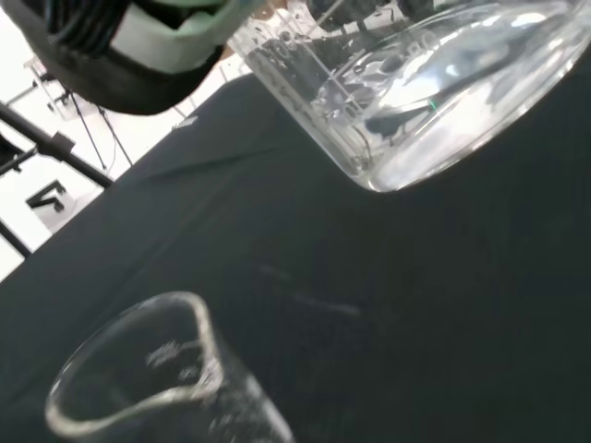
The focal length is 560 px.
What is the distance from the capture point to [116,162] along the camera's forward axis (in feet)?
8.560

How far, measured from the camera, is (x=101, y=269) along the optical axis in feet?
1.821

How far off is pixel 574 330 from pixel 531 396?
0.133 ft

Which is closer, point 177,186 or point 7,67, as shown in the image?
point 177,186

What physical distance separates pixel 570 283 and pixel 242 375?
18.6 cm

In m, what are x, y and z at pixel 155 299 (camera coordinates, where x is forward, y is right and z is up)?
(0.457, -0.115, -0.063)

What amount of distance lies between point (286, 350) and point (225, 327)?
64 millimetres

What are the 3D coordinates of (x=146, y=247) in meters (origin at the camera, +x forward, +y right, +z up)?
(0.551, -0.148, -0.025)

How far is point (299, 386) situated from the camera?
1.012ft

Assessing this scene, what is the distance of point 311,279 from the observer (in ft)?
1.266

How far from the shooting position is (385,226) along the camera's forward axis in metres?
0.398

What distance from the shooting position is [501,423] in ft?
0.788

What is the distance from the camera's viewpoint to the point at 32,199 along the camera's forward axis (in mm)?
2553

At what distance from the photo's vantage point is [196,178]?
651 millimetres

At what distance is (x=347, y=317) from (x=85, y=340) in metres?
0.235

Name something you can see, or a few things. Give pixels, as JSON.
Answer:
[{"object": "held beaker", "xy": [416, 83]}]

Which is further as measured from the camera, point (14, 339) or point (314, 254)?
point (14, 339)

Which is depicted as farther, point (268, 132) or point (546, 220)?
point (268, 132)
